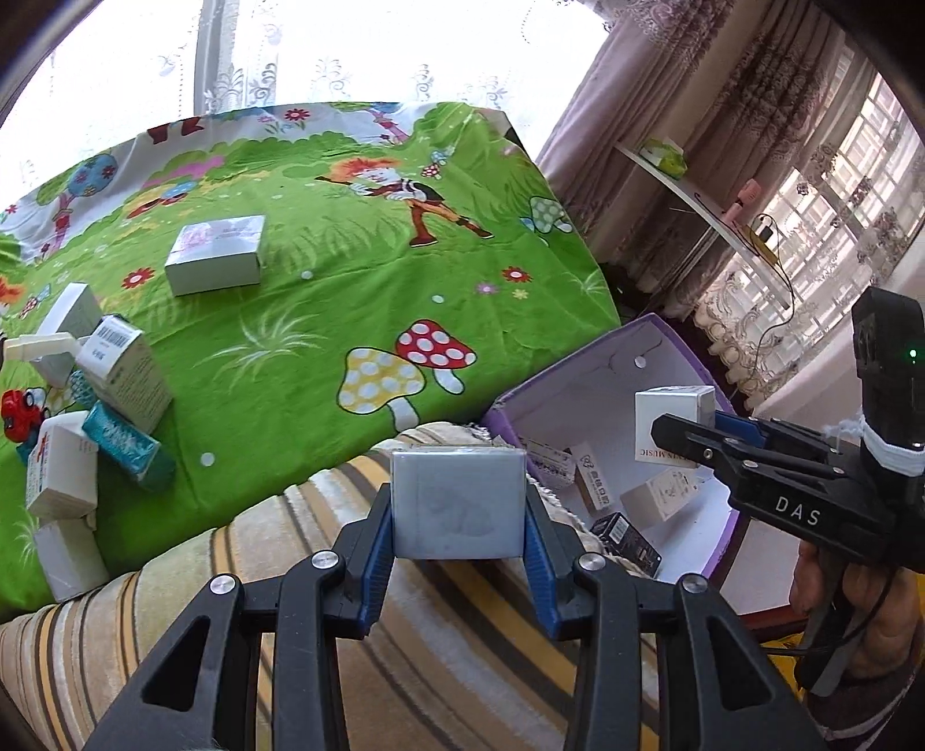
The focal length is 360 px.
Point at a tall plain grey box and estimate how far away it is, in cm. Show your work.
Location: (457, 499)
Opposite edges: (391, 503), (525, 503)
Apparent size = 525 - 391 = 134 px
Actual size: about 4.0 cm
Distance from the camera = focal length * actual size / apparent size = 360 * 4.0 / 134 = 10.7 cm
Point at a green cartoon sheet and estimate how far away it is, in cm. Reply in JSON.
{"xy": [428, 272], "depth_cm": 32.6}
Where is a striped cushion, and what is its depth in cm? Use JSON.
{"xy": [457, 666], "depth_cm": 9.6}
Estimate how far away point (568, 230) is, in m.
0.408
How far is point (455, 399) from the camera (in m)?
0.261
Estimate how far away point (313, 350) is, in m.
0.247
